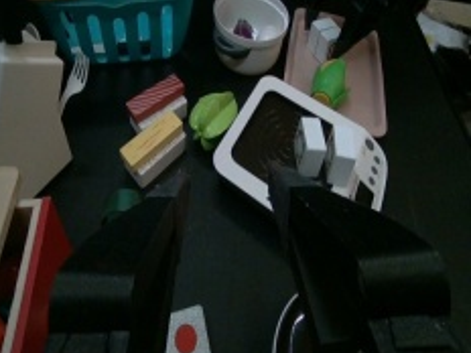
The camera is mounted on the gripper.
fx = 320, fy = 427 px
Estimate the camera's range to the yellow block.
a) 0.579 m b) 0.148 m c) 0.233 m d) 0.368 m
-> d)
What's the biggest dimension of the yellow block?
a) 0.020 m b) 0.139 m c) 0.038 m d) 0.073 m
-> d)
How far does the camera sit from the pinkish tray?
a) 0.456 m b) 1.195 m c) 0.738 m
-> a)
